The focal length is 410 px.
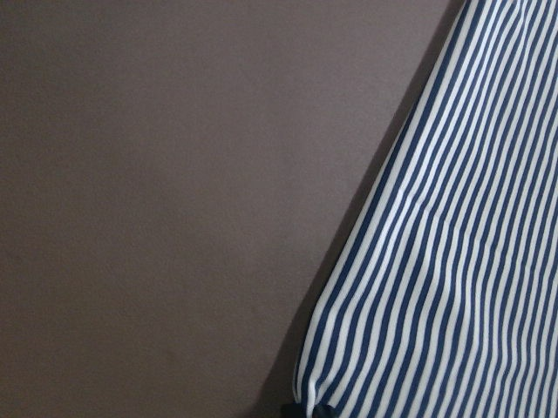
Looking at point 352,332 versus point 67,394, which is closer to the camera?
point 67,394

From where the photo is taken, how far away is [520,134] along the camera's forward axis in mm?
214

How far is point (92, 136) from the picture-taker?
14.9cm

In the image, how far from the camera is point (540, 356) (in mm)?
205

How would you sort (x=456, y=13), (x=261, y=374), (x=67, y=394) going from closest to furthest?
(x=67, y=394) < (x=261, y=374) < (x=456, y=13)

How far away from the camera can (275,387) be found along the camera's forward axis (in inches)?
6.39

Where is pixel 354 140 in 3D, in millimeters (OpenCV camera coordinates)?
(33, -32, 181)

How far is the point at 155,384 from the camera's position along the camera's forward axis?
149mm

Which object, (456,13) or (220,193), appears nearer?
(220,193)

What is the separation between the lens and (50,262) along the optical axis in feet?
0.465

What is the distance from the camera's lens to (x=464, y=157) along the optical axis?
0.200 metres

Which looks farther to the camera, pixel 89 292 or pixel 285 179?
pixel 285 179

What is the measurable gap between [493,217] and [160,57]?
173 millimetres

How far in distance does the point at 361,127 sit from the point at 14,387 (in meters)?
0.166

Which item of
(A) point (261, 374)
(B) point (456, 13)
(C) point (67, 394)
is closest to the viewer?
(C) point (67, 394)

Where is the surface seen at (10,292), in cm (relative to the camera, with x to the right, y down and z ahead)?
(-9.1, 2.8, 13.8)

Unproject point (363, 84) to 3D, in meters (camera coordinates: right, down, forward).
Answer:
(0.038, -0.058, 0.184)

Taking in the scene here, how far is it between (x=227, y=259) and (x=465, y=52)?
15.7 centimetres

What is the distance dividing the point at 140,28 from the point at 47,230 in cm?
8.4

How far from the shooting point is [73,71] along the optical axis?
5.84 inches

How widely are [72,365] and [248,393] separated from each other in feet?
0.213

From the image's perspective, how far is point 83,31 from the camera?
150 millimetres

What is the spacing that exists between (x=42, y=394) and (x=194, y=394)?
52mm
